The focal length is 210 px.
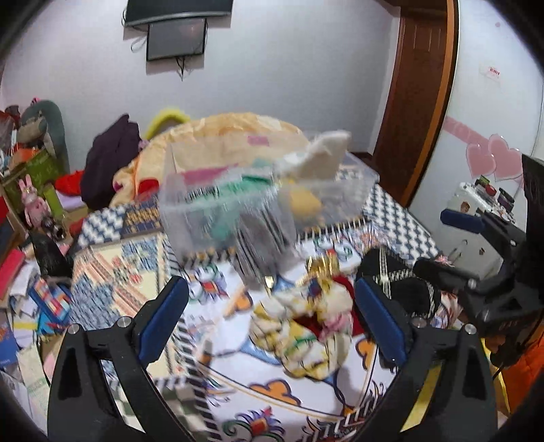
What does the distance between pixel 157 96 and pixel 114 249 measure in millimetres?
1414

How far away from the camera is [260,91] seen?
1.41 metres

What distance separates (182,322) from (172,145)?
235 mm

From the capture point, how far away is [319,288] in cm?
15.9

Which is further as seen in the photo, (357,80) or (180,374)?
(357,80)

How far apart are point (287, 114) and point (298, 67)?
433mm

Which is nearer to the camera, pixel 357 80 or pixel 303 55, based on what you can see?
pixel 303 55

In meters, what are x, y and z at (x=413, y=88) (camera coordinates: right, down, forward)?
(1.417, -1.315, 1.419)

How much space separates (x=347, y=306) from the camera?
15.7 centimetres

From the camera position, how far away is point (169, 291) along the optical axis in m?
0.09

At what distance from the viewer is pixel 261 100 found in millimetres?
1459

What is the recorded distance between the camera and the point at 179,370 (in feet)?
0.42

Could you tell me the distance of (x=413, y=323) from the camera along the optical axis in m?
0.07

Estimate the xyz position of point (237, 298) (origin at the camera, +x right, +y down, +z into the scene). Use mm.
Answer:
(-33, 75, 188)

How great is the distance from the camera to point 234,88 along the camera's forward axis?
1.32m

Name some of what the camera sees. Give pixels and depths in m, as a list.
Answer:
- patterned bedspread (238, 367): 0.138 m
- cream cloth (323, 156): 0.264 m

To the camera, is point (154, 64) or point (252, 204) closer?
point (252, 204)

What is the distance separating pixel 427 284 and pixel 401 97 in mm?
2326
